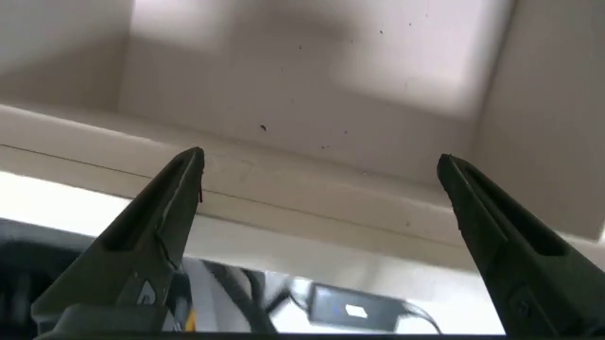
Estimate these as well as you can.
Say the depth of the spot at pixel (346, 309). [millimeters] About 657 millimeters
